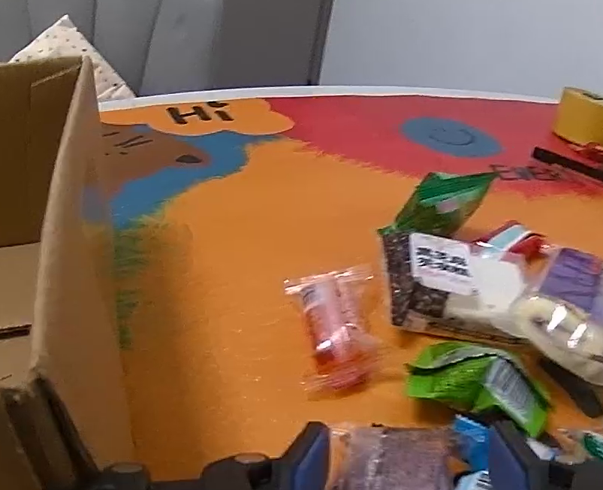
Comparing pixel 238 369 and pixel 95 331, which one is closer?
pixel 95 331

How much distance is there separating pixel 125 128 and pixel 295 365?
276mm

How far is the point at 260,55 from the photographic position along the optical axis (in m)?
1.978

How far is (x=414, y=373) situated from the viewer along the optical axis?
21.3cm

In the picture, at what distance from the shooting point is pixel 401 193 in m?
0.374

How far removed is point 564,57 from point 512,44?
0.527 ft

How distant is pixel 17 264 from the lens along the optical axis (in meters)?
0.258

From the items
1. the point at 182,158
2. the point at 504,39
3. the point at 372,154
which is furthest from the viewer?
the point at 504,39

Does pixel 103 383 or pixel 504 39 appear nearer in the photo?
pixel 103 383

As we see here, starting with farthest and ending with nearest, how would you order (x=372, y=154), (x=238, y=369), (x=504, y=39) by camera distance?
1. (x=504, y=39)
2. (x=372, y=154)
3. (x=238, y=369)

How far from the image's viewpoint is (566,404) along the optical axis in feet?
0.687

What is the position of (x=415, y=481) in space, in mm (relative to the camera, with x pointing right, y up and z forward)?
(32, -70, 152)

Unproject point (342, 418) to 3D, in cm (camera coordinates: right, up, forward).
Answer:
(1.5, -6.7, 20.8)

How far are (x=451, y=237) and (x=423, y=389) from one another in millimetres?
135

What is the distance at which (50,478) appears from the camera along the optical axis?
88 millimetres

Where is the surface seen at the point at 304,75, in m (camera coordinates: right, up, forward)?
(-0.005, 0.650, 2.091)

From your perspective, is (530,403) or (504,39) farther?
(504,39)

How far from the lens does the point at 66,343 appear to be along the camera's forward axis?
10.6 cm

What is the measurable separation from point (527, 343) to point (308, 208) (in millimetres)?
164

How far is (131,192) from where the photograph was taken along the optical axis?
0.341 m

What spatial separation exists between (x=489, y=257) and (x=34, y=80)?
0.246 metres

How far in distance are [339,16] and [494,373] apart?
1904 mm

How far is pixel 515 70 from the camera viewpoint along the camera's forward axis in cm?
114.8
